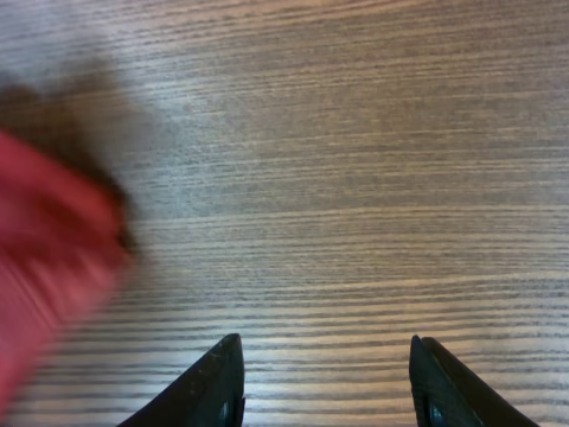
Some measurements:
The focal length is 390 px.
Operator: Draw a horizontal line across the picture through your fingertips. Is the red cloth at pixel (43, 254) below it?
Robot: no
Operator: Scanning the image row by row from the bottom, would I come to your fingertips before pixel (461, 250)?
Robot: yes
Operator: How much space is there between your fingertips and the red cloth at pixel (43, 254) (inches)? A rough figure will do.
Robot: 6 inches
